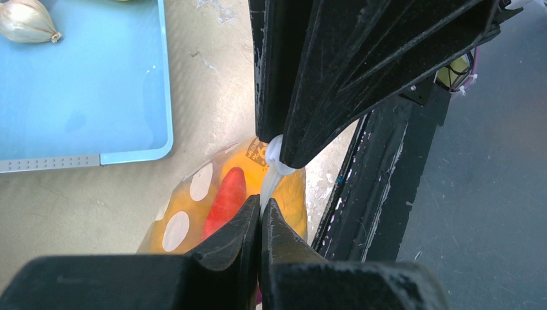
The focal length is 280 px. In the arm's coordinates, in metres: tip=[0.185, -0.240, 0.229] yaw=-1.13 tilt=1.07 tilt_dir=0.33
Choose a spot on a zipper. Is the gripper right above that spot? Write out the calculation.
Zipper: at (270, 180)
Going straight down, the gripper lands at: (235, 211)
Error right in the image ≈ -0.002 m
Error up in the image ≈ 0.008 m
Image right, in the arm's axes = (cos(yaw), sin(yaw)) = (cos(-1.13), sin(-1.13)) = (0.427, -0.904)
Image up, in the arm's axes = (-sin(yaw), cos(yaw)) = (0.904, 0.427)
Move = error right * image right + error up * image up = -0.002 * (0.427, -0.904) + 0.008 * (0.904, 0.427) = (0.006, 0.005) m
New position = tip + move = (0.185, -0.240) + (0.006, 0.005) = (0.191, -0.235) m
Length of the move = sqrt(0.006^2 + 0.005^2) = 0.008 m
Lined up (within 0.02 m)? 0.008 < 0.02, so yes
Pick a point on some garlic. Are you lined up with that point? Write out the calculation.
Garlic: at (26, 19)
Going straight down, the gripper lands at: (235, 211)
Error right in the image ≈ -0.237 m
Error up in the image ≈ 0.197 m
Image right, in the arm's axes = (cos(yaw), sin(yaw)) = (cos(-1.13), sin(-1.13)) = (0.427, -0.904)
Image up, in the arm's axes = (-sin(yaw), cos(yaw)) = (0.904, 0.427)
Move = error right * image right + error up * image up = -0.237 * (0.427, -0.904) + 0.197 * (0.904, 0.427) = (0.077, 0.298) m
New position = tip + move = (0.185, -0.240) + (0.077, 0.298) = (0.262, 0.058) m
Length of the move = sqrt(0.077^2 + 0.298^2) = 0.308 m
Lined up (within 0.02 m)? 0.308 >= 0.02, so no
